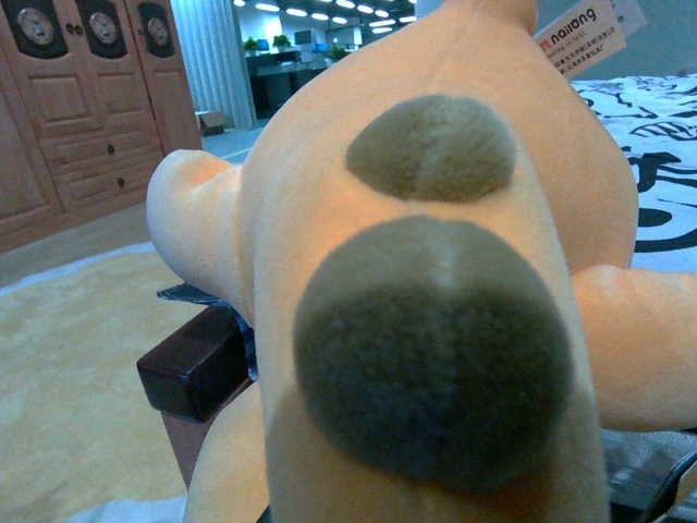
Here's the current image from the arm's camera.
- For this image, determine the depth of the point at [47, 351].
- Estimated at 4.0 ft.
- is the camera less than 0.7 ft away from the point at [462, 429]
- yes
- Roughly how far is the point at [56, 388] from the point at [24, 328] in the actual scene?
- Estimated: 1.5 ft.
